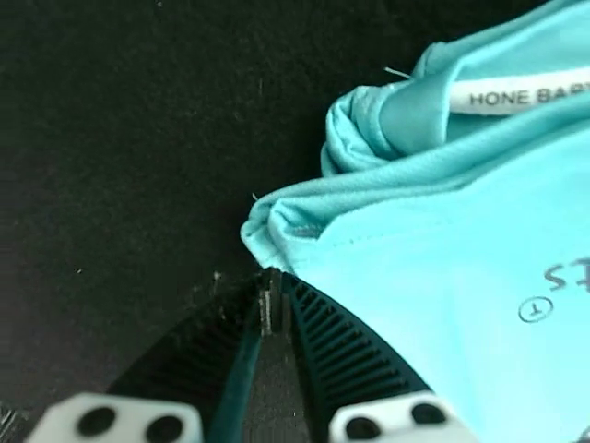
How far does the point at (94, 260) lie from the point of view of this shot in inches? 7.2 inches
Quick check: how far is the point at (15, 185) from the point at (505, 80) in inches? 6.9 inches
Work out whether the point at (392, 391) or the point at (505, 80) is the more distant one. the point at (505, 80)
Could you check if the point at (44, 351) is closer to the camera than 6.8 inches? (Y/N) N
